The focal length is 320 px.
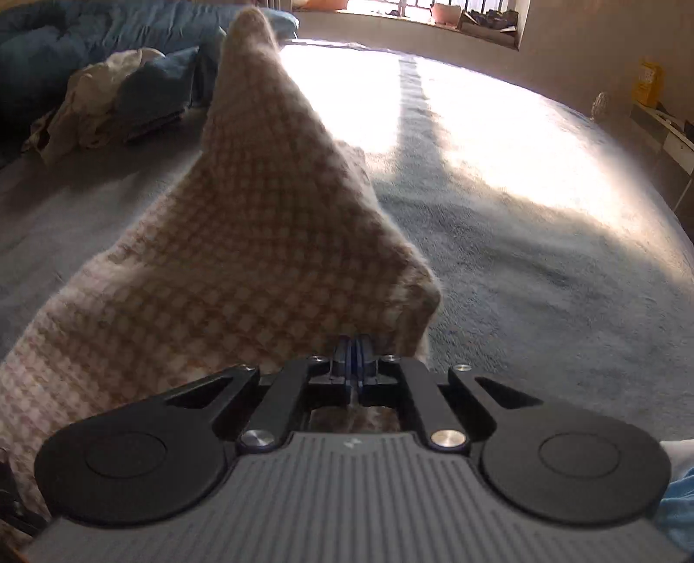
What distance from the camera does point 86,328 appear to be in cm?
12.6

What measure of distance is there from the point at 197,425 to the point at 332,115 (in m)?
0.51

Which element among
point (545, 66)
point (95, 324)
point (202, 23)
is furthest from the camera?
point (545, 66)

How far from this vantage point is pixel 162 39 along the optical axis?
2.152ft

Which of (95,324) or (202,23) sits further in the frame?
(202,23)

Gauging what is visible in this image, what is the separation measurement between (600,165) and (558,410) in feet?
2.40

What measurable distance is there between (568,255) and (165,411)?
1.197 ft

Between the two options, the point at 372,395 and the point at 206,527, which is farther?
the point at 372,395

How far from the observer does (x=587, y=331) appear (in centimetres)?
22.2

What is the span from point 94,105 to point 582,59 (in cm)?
216.6

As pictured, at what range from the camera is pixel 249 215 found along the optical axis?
0.18 meters

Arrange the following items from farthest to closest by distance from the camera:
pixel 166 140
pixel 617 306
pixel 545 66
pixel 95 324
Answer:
pixel 545 66
pixel 166 140
pixel 617 306
pixel 95 324

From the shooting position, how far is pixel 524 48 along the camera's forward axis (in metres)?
1.33

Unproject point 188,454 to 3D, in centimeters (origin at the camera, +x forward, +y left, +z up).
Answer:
(5.0, 3.0, -3.4)

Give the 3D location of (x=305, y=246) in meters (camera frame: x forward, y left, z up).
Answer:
(0.171, 0.022, 0.016)

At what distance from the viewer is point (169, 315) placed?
0.479 feet

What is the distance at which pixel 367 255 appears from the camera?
16.0 centimetres

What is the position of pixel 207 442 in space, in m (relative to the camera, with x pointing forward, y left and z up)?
(0.054, 0.027, -0.033)

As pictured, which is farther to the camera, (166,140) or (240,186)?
(166,140)

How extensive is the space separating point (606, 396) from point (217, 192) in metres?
0.32

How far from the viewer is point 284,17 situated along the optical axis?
40.27 inches

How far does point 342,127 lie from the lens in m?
0.45

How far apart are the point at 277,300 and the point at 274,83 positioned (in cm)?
12.4
